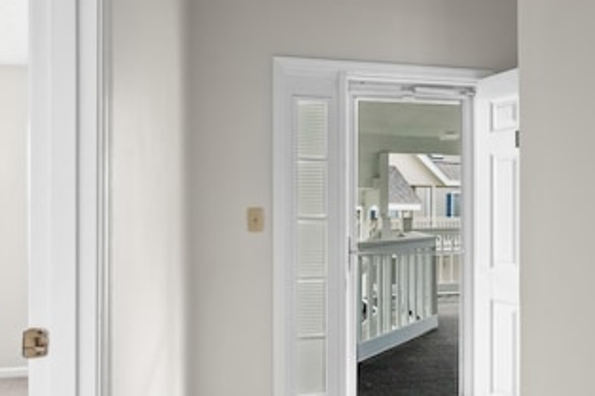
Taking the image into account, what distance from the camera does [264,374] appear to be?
3137 millimetres

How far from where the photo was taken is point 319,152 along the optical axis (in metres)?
3.24

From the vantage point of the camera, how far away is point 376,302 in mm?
5049

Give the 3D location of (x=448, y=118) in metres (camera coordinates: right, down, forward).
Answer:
(1.62, -0.85, 6.20)

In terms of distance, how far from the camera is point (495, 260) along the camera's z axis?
3171mm

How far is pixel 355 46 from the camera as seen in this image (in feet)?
10.7

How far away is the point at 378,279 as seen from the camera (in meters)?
5.12

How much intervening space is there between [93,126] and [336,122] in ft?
6.84

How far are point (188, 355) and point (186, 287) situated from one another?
13.9 inches

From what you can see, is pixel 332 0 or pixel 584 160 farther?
pixel 332 0

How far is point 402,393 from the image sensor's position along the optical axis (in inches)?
158

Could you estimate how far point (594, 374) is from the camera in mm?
1142

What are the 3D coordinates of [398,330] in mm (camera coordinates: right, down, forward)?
(923, 1190, 5272)

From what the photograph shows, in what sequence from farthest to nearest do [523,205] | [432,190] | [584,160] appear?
1. [432,190]
2. [523,205]
3. [584,160]

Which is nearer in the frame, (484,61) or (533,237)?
(533,237)

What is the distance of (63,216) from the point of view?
48.8 inches

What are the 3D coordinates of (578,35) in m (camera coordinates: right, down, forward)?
(0.60, -0.35, 1.20)

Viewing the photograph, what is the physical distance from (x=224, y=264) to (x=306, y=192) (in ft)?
1.85

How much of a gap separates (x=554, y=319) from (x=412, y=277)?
4.20 m

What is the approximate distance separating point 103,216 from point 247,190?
190 cm

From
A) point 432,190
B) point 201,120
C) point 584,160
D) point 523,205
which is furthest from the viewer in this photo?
point 432,190

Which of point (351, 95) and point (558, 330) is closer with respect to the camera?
point (558, 330)

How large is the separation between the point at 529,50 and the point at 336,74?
1.89 meters
